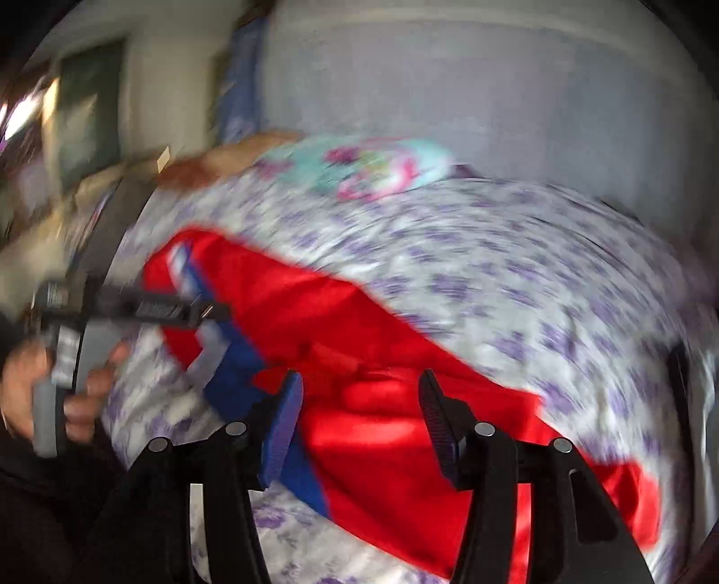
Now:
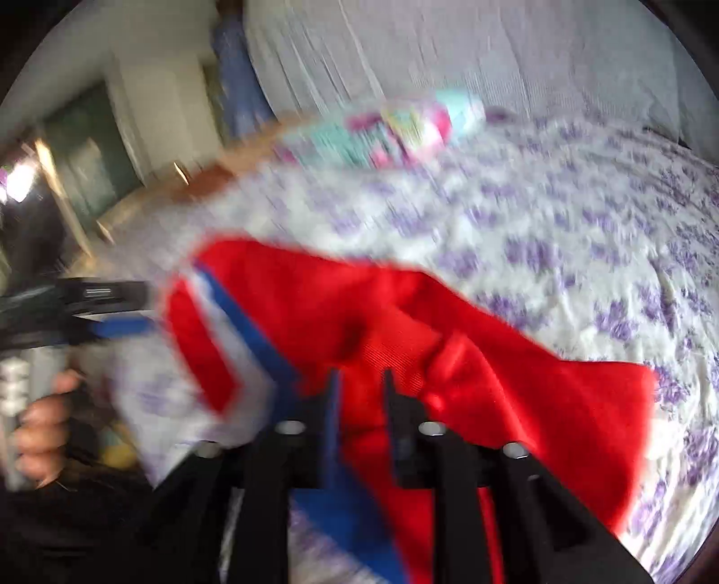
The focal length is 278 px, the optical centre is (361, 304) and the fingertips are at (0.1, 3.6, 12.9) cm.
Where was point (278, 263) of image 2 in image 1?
[246, 261]
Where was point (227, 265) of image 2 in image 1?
[202, 254]
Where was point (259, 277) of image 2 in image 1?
[228, 269]
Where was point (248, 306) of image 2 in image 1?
[218, 290]
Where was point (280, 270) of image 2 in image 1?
[247, 267]
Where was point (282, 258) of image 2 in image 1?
[249, 257]
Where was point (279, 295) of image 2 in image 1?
[244, 283]
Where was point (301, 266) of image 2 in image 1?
[265, 267]
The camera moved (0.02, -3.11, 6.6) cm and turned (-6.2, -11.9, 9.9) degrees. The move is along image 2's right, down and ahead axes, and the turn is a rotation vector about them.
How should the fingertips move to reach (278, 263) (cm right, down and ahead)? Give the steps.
Same point in image 1: (246, 261)
Lens distortion: too large to triangulate
Estimated depth ≈ 25.7 cm
Right of the camera ≈ -7.9 cm
Down from the camera ≈ -3.9 cm
From the fingertips = (right, down, depth) - fingertips = (-7.9, -3.9, 25.7) - (0.1, 3.6, 12.9) = (-8.0, -7.5, 12.8) cm
Is that point where the fingertips would close? no
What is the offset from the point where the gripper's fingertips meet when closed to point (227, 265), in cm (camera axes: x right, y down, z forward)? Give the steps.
Same point in image 1: (202, 254)
Lens distortion: too large to triangulate
Estimated depth ≈ 26.6 cm
Right of the camera ≈ -14.0 cm
Down from the camera ≈ -4.1 cm
From the fingertips = (right, down, depth) - fingertips = (-14.0, -4.1, 26.6) - (0.1, 3.6, 12.9) = (-14.1, -7.7, 13.7) cm
Is that point where the fingertips would close? no
